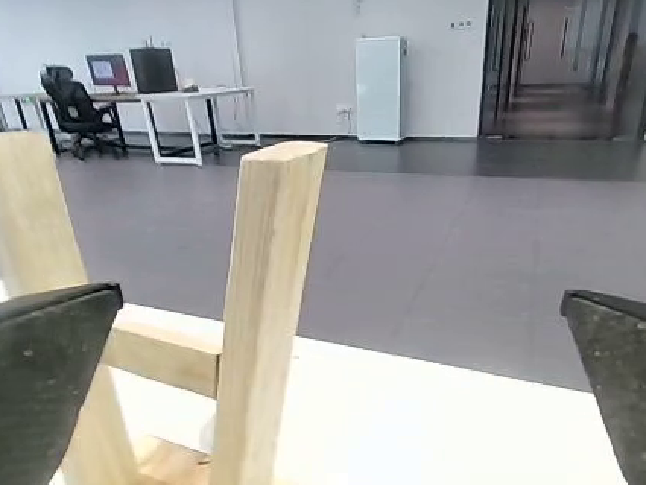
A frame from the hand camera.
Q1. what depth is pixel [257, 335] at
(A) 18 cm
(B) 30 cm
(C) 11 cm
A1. A

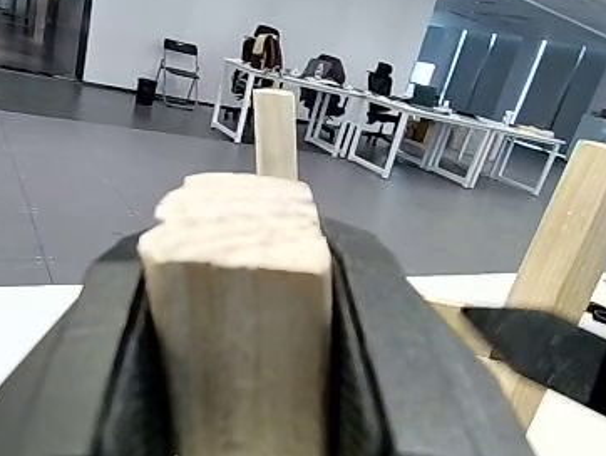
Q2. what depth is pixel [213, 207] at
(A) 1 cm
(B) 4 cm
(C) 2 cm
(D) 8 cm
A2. D

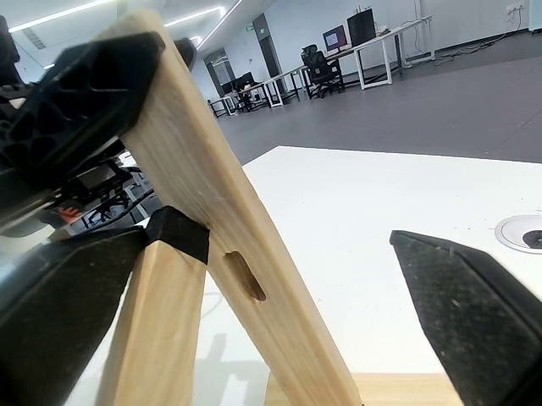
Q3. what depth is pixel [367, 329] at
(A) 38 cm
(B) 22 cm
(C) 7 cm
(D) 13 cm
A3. B

